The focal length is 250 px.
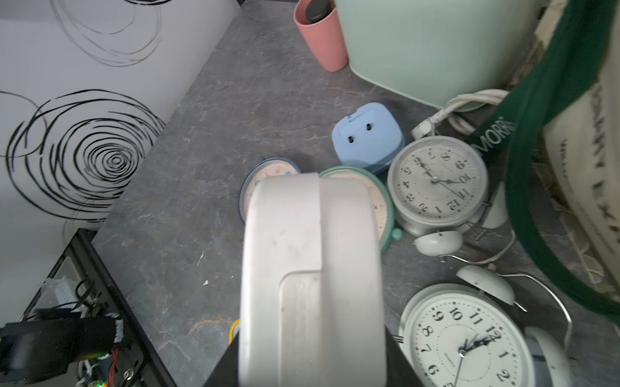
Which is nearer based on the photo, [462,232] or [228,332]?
[462,232]

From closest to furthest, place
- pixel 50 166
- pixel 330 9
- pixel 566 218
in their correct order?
1. pixel 566 218
2. pixel 330 9
3. pixel 50 166

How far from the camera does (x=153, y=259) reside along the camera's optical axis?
491mm

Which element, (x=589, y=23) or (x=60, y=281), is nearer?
(x=589, y=23)

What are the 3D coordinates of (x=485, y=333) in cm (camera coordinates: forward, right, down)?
(22.8, 16.4, 12.2)

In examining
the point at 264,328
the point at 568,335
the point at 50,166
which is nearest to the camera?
the point at 264,328

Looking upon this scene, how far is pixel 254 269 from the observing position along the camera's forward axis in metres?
0.07

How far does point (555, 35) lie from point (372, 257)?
19.5 centimetres

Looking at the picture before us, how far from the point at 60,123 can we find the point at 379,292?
2.427ft

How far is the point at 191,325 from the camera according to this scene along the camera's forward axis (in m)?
0.41

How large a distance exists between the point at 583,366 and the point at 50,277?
3.157 feet

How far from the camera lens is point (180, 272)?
45.2 cm

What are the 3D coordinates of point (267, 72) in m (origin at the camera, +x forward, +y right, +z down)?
(0.532, -0.093, -0.247)

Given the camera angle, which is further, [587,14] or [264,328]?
[587,14]

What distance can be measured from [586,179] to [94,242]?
0.83 meters

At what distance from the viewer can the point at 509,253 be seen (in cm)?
27.3

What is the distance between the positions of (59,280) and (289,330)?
77.7cm

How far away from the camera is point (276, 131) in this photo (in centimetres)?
46.7

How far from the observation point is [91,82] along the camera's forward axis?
536mm

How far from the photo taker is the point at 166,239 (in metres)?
0.49

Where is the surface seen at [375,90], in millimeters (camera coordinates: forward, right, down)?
(408, 110, -161)

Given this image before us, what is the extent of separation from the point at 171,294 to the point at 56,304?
0.34 metres

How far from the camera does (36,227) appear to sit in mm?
563
